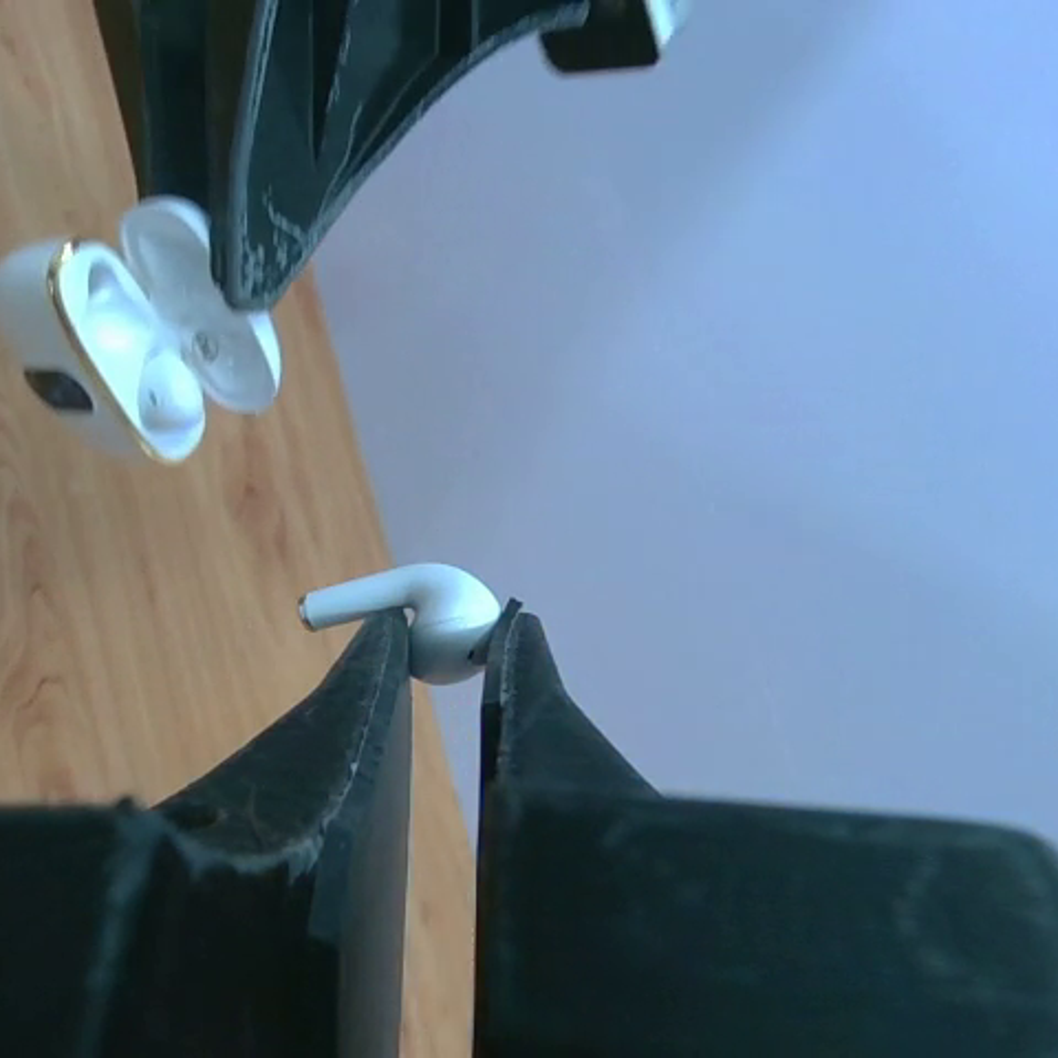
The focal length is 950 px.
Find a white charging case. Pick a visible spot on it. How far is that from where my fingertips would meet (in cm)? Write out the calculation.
Where the fingertips would meet: at (437, 638), depth ≈ 14.9 cm
White charging case: at (131, 340), depth ≈ 20.2 cm
Forward = object depth − fingertip depth = 20.2 − 14.9 = 5.3 cm
Right of the fingertips ≈ -6.8 cm
Down from the fingertips ≈ -5.7 cm
Total distance = √(forward² + right² + down²) = √(5.3² + (-6.8)² + (-5.7)²) = 10.3 cm
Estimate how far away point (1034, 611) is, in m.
0.55
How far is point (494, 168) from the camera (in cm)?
68.0
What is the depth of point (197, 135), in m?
0.21
